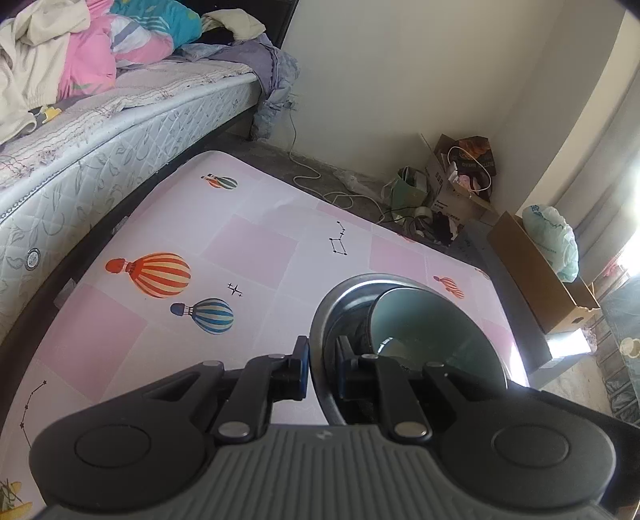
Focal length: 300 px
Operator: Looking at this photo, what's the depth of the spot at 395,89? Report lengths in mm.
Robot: Around 1368 mm.
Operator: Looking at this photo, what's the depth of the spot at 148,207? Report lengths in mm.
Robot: Around 354 mm.
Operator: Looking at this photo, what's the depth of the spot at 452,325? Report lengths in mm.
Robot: Around 197 mm.
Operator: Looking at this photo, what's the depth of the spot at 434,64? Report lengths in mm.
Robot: Around 1229 mm.
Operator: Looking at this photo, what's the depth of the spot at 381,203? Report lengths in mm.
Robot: Around 1594 mm.
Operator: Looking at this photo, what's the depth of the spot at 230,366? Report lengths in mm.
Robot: Around 248 mm.
